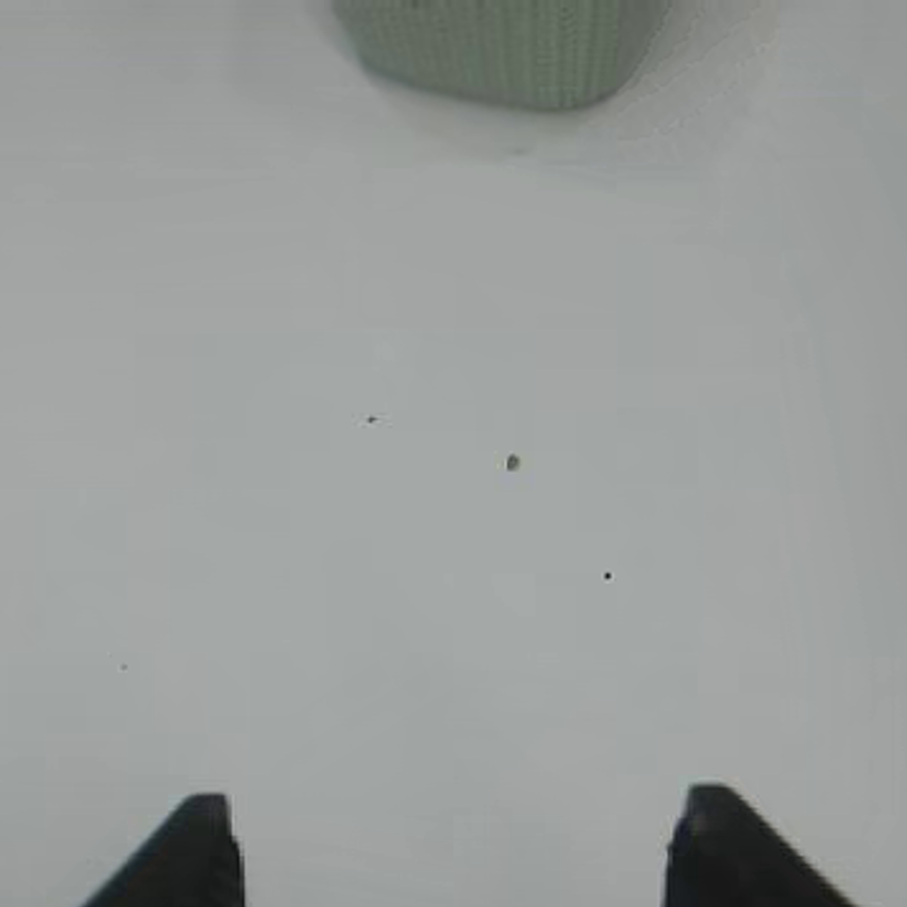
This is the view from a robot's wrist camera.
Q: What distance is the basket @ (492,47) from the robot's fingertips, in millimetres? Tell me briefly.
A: Distance is 442 mm.
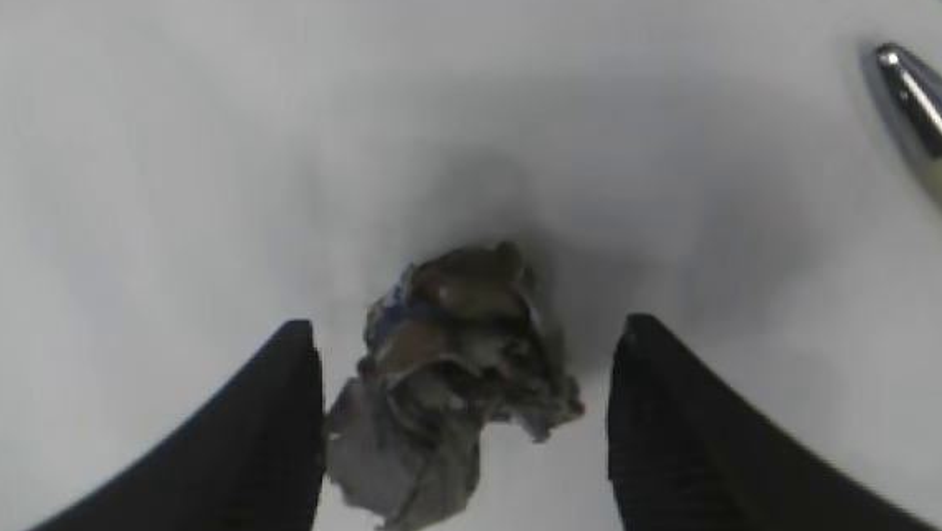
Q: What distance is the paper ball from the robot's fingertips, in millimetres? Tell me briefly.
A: Distance is 12 mm.
